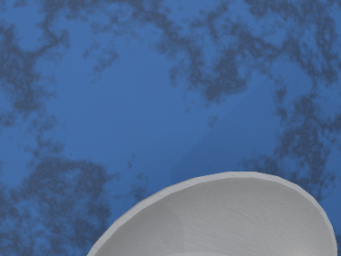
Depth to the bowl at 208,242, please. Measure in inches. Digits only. 7.5
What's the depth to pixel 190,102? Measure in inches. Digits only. 7.4
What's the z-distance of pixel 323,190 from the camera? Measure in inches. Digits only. 8.6
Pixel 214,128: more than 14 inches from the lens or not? No
